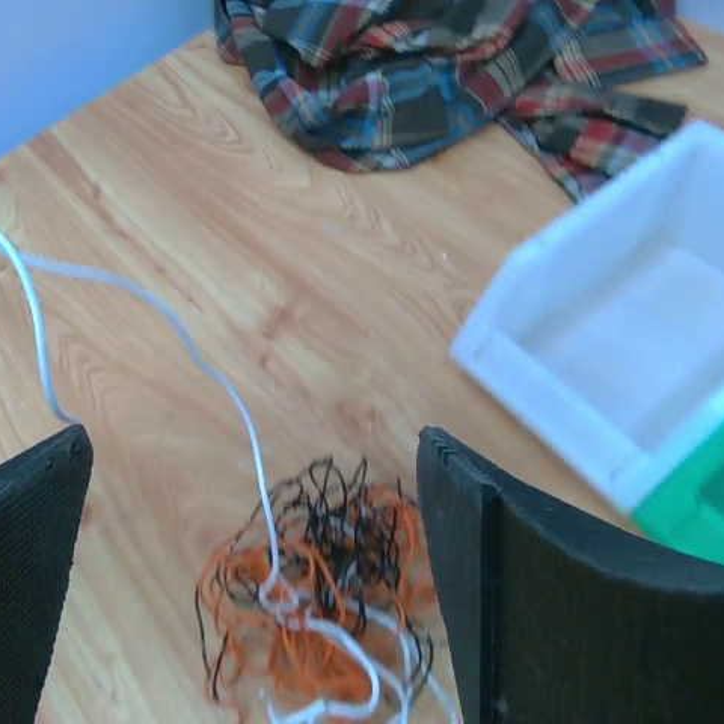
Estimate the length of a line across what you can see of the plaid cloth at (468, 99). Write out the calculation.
True size ≈ 29.0 cm
Opposite edges: (261, 99), (656, 99)
Apparent size = 656 − 261 = 395 px
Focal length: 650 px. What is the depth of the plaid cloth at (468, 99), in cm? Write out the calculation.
Depth = focal length × true size / apparent size = 650 × 29.0 / 395 = 47.7 cm
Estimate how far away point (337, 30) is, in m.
0.506
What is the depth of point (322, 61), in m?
0.506
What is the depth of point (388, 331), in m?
0.407
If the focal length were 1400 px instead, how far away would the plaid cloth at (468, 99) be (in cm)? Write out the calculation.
Depth = focal length × true size / apparent size = 1400 × 29.0 / 395 = 102.8 cm
